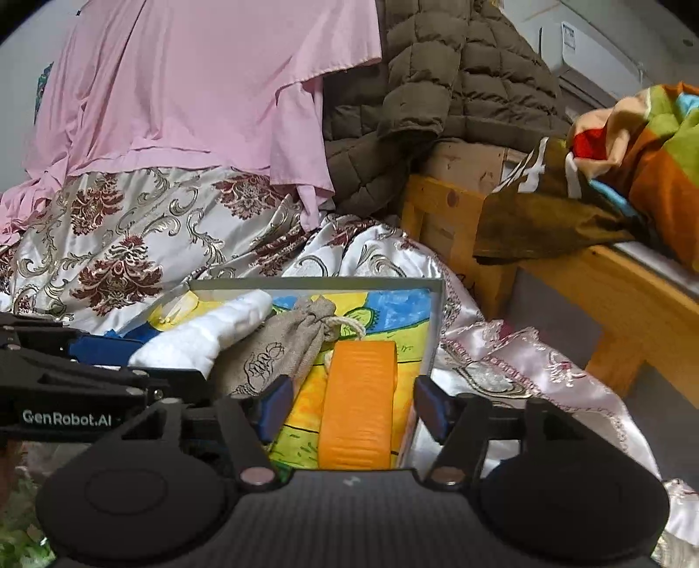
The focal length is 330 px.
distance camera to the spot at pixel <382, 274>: 37.2 cm.
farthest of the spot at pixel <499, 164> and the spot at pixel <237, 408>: The spot at pixel <499, 164>.
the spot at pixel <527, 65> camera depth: 49.6 cm.
